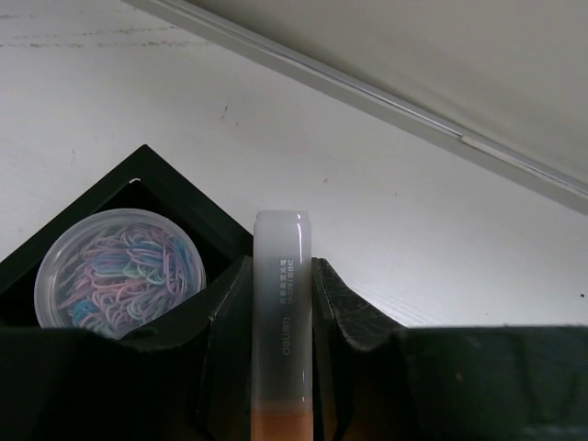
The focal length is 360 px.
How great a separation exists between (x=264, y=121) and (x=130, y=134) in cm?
11.7

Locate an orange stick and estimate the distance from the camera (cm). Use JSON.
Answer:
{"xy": [281, 312], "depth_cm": 13.8}

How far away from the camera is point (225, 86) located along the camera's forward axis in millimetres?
340

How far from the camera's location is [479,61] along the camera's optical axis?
31.7cm

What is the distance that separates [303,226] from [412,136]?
0.872ft

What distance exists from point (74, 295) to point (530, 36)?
1.154 ft

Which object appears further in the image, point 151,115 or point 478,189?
point 478,189

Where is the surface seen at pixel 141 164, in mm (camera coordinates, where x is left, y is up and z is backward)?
(73, 28, -167)

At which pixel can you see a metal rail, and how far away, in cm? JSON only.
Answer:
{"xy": [386, 96], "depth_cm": 38.3}

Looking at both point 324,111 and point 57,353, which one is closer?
point 57,353

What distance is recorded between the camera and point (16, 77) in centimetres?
30.5

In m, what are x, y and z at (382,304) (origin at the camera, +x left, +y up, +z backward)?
(-0.072, -0.066, -0.302)

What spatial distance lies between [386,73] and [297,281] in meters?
0.310

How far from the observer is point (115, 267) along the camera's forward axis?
0.144m

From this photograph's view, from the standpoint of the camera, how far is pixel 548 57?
289 mm

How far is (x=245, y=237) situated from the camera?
6.50 inches

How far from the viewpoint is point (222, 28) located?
0.371 metres

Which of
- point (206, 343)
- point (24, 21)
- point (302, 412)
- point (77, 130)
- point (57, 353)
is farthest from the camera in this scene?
point (24, 21)

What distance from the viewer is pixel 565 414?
2.9 centimetres
